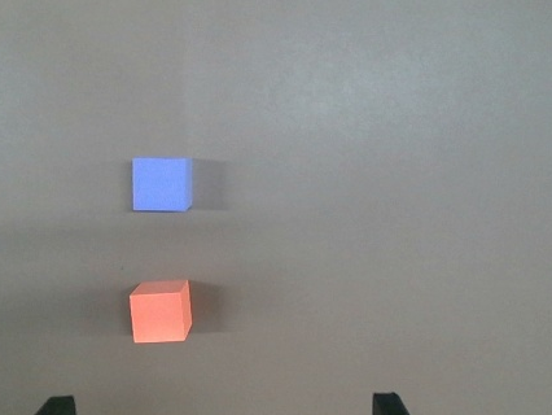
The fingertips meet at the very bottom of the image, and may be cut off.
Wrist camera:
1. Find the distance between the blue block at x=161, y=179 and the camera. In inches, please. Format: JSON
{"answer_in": 22.4}
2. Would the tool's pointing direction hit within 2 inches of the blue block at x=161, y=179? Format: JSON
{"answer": false}
